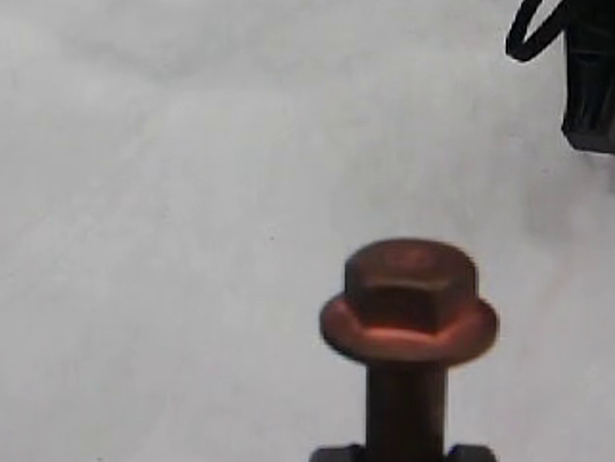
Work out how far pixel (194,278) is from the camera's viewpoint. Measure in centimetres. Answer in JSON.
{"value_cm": 43.2}
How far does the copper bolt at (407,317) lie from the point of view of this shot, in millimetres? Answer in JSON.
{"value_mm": 93}
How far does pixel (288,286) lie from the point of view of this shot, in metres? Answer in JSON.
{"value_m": 0.429}
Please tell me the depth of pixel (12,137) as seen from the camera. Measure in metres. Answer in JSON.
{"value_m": 0.460}
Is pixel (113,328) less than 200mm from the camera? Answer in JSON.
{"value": false}
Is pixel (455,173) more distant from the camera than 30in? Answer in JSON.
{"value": false}
